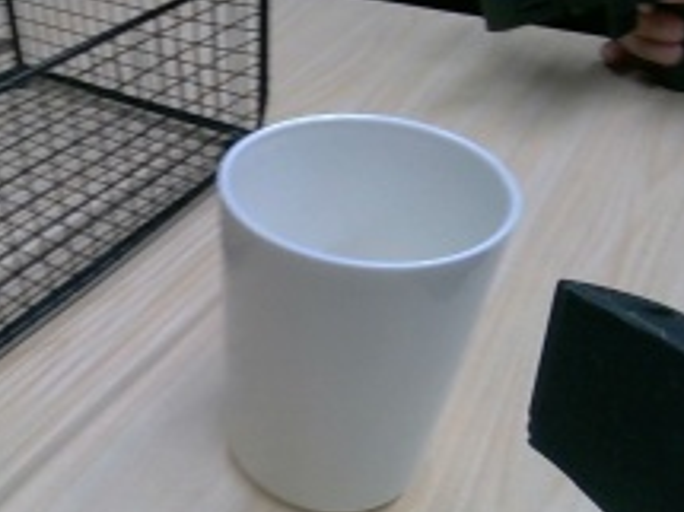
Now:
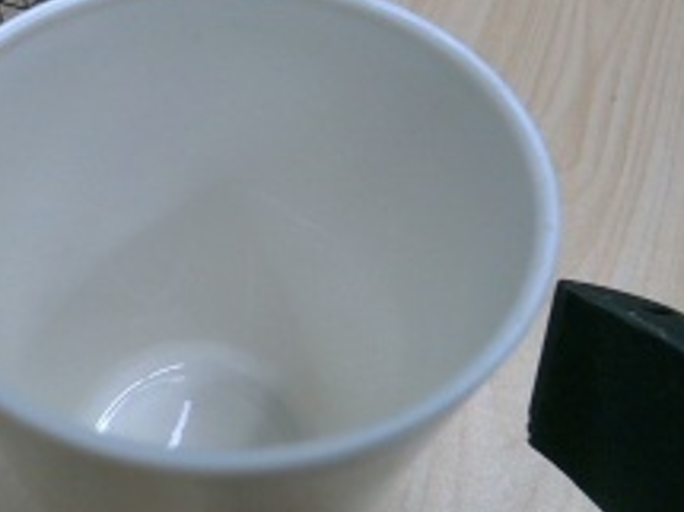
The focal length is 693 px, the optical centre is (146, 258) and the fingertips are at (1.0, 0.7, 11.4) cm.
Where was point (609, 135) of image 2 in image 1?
[639, 274]
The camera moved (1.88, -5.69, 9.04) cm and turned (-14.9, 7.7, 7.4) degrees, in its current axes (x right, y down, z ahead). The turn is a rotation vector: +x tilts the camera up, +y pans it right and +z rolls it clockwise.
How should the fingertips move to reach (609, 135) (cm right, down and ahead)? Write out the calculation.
Same point in image 1: (639, 274)
Lens distortion: small
Corrected for the turn = (639, 274) rotated by (14.9, -7.7, -7.4) degrees = (512, 41)
Parallax in x = 512 - 609 = -97 px
Pixels from centre = 512 - 146 = 366 px
Depth = (focal length * move right - pixels from centre * move ahead) / parallax = (693 * 1.88 - 366 * 9.04) / (-97) = (1302.84 - 3308.64) / (-97) = -2005.8 / (-97) = 20.7 cm
Right of the camera ≈ 14.0 cm
Down from the camera ≈ -3.7 cm
Offset = (right, down, depth) - fingertips = (14.0, -3.7, 20.7) - (1.0, 0.7, 11.4) = (13.0, -4.4, 9.3) cm
Between the fingers? no
